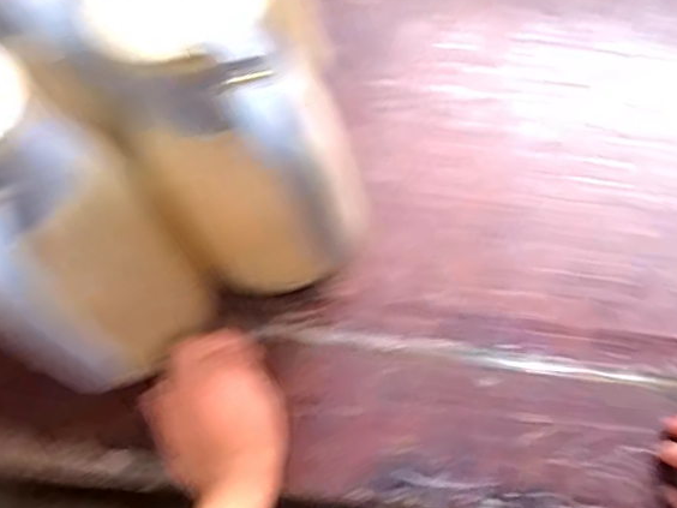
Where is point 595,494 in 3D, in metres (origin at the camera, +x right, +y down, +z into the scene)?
(0.199, 0.188, 0.491)

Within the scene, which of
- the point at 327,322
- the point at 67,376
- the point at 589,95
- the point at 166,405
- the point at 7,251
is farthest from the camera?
the point at 589,95

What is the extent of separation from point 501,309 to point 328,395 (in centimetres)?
16.1

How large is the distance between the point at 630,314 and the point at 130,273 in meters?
0.395

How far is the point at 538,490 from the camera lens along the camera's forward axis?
0.501 meters

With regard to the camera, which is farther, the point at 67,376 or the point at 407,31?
the point at 407,31

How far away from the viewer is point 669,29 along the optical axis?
2.289 ft

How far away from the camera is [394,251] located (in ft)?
2.017

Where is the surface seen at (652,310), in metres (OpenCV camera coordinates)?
(0.273, 0.048, 0.553)

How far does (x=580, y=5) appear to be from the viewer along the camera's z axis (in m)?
0.726

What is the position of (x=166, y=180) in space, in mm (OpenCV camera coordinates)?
(-120, -51, 549)

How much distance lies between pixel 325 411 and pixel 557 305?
0.704 feet

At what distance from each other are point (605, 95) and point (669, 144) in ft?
0.276

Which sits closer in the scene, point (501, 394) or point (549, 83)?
point (501, 394)

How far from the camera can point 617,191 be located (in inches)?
24.13

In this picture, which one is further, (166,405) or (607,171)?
(607,171)

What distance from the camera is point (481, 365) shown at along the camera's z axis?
1.801 ft

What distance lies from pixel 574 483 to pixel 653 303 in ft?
0.577

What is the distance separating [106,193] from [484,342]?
0.297 metres

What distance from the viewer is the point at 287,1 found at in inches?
25.19

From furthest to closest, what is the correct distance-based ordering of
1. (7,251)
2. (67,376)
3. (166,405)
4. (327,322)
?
(327,322), (166,405), (67,376), (7,251)

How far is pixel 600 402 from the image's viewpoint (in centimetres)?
52.2

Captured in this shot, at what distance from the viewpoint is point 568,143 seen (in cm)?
64.5
